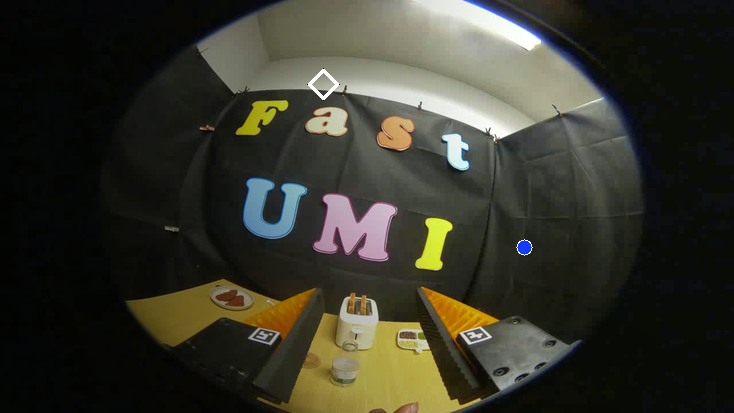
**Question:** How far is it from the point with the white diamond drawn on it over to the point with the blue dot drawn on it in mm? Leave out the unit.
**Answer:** 1742

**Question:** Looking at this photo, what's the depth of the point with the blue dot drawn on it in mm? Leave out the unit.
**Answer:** 698

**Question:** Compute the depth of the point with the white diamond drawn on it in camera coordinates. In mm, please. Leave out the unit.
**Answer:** 1036

